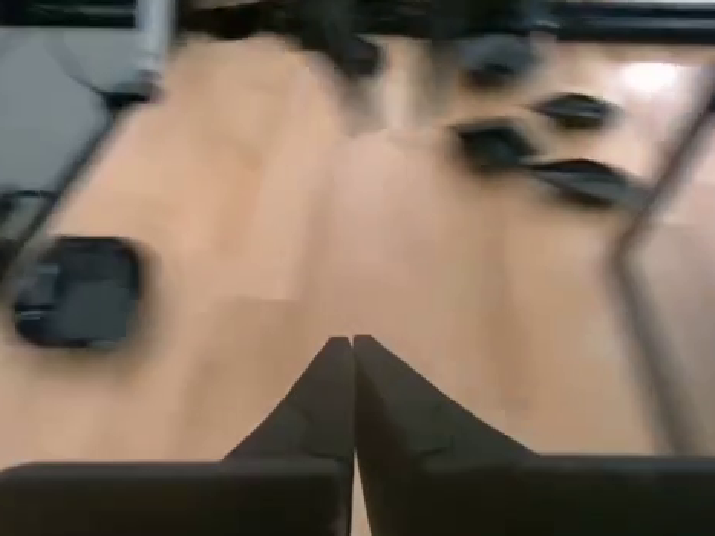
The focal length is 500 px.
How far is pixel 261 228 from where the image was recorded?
0.360m

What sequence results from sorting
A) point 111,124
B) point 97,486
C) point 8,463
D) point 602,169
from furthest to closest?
point 111,124 > point 602,169 > point 8,463 > point 97,486

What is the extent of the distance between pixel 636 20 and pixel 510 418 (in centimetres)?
53.3

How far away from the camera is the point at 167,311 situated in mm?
304

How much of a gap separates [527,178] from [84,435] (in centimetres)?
36.0

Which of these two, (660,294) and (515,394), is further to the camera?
(660,294)

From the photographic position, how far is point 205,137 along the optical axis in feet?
1.444

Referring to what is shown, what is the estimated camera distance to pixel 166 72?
20.68 inches

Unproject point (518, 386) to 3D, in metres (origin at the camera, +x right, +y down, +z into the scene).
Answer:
(0.087, 0.065, 0.281)

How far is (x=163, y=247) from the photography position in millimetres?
344

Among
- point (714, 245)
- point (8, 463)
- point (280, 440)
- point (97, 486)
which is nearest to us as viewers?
point (97, 486)

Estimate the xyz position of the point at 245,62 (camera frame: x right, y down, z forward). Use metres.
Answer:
(-0.125, -0.229, 0.544)

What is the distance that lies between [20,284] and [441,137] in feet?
1.137

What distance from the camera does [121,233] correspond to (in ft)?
1.150

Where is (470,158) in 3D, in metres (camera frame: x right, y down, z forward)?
(0.091, -0.089, 0.418)

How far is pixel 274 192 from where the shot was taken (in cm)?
38.9

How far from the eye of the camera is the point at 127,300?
11.25 inches

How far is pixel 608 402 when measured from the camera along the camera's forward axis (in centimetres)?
27.8

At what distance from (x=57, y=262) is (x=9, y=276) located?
0.049 metres

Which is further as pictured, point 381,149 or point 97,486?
point 381,149

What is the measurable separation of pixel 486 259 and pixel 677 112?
282 millimetres

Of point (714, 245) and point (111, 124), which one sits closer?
point (714, 245)

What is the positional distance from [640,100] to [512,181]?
7.68 inches
